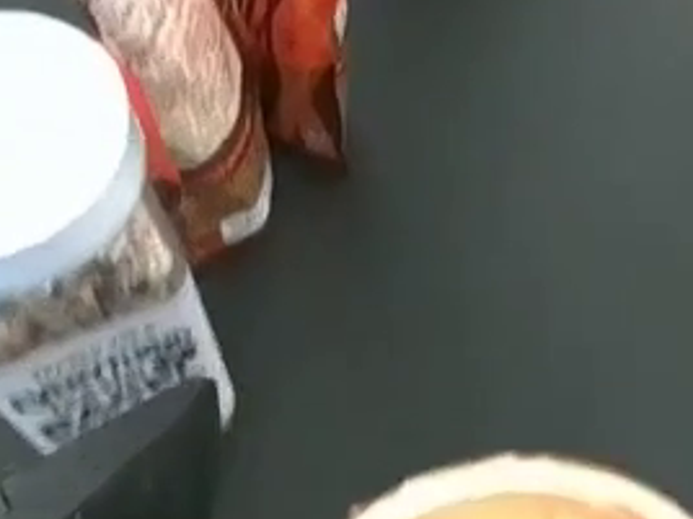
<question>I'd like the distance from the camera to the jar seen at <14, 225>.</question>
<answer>0.120 m</answer>
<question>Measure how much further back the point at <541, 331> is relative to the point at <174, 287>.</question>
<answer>0.077 m</answer>
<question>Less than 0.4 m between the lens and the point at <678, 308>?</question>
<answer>yes</answer>
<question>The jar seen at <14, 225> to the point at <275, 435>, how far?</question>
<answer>0.109 m</answer>
